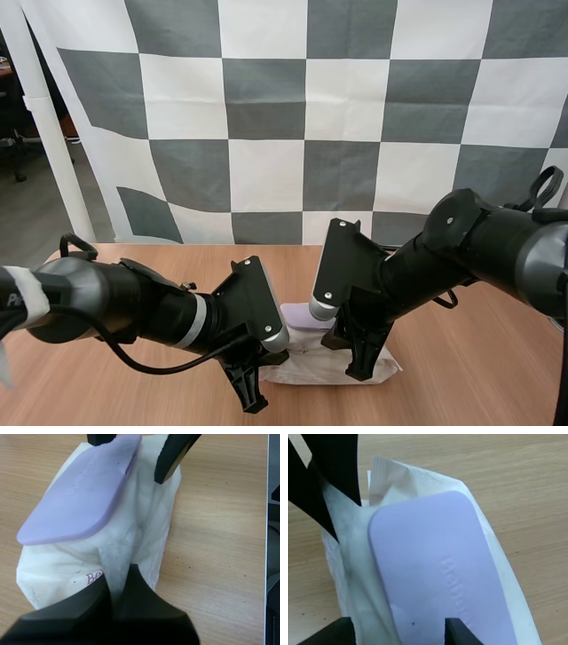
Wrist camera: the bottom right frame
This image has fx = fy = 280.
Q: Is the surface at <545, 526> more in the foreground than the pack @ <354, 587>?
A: no
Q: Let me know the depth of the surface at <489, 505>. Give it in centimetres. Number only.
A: 26.5
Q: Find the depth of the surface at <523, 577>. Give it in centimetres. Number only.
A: 25.2
